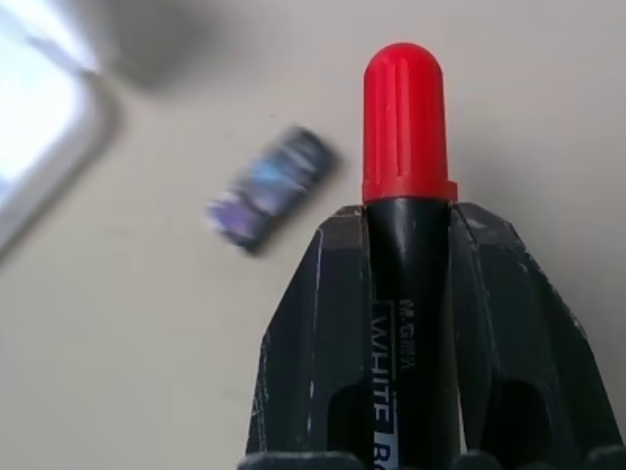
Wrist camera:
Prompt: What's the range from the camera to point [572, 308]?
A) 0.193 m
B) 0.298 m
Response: A

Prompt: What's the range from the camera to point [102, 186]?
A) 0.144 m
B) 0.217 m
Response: B

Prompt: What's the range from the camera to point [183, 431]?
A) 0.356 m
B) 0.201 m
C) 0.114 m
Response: B

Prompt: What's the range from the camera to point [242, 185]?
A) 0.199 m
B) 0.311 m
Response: A

